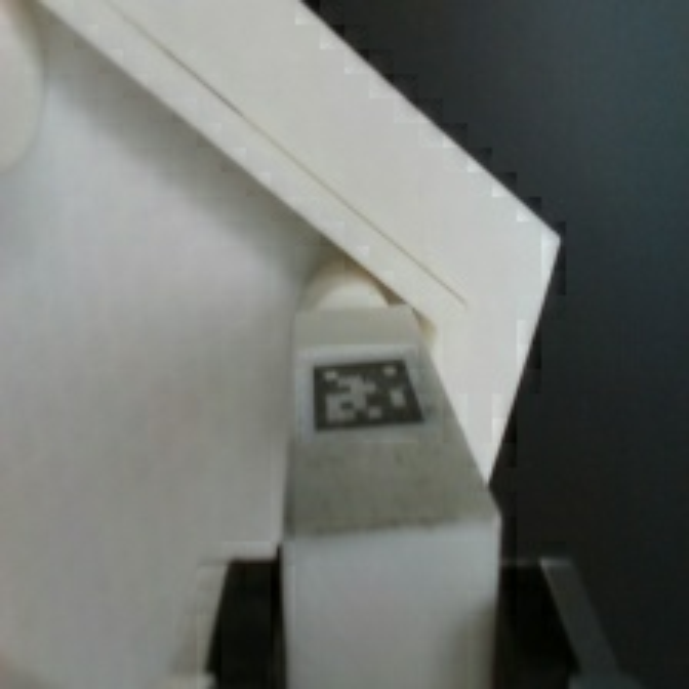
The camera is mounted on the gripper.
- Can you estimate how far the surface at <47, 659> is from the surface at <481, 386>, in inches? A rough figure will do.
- Roughly 6 inches in a straight line.
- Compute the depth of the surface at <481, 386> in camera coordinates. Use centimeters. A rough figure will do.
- 14 centimeters.
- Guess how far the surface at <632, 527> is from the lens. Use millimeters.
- Somewhere near 189 millimeters.
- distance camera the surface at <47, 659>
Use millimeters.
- Close to 169 millimeters.
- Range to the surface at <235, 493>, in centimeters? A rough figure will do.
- About 17 centimeters from the camera.
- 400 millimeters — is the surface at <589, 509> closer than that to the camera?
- Yes
